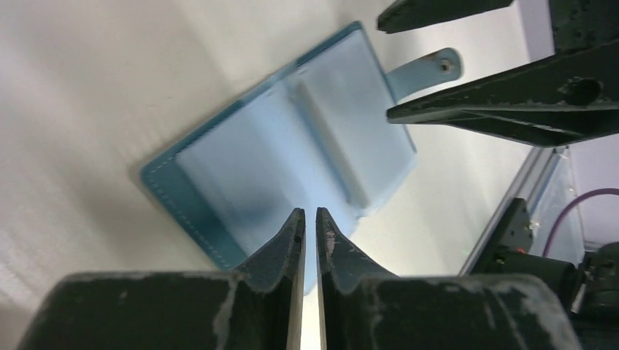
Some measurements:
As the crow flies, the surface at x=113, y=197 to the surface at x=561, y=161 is 55.9 cm.
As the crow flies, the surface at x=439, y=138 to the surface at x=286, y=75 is 15.7 cm.
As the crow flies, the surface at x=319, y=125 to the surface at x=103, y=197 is 10.4 cm.
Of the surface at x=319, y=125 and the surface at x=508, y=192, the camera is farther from the surface at x=508, y=192.
